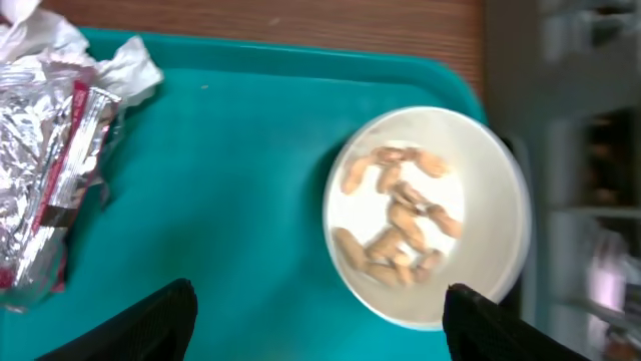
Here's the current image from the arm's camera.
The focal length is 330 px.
Query: With depth held fixed, what translation aligns the gripper with the silver foil wrapper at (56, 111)?
Result: Left 11.2 cm and up 3.8 cm.
Query: find the forward offset of the bowl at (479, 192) from the fingertips along the gripper's pointing direction
Result: Around 11.3 cm.
Query: Hey, is the teal tray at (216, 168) within 8 cm of your fingertips right now? Yes or no?
Result: No.
Query: Where is the bowl left-right relative to the gripper fingers, and how far?
Result: Right 10.1 cm.
Query: If the hand keeps moving straight where it points, how far until the fingertips are level with the silver foil wrapper?
Result: Around 6.5 cm.
